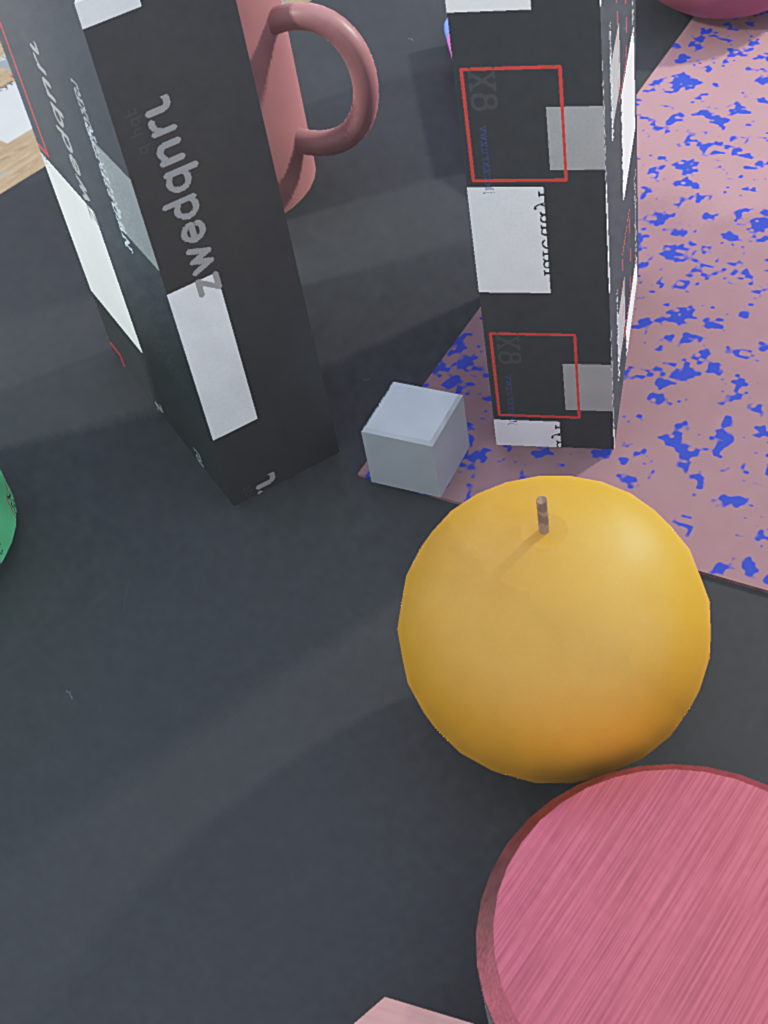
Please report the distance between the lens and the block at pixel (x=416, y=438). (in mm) About 409 mm
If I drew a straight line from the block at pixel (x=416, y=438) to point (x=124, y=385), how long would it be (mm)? About 130 mm
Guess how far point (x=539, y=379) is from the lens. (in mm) About 412 mm
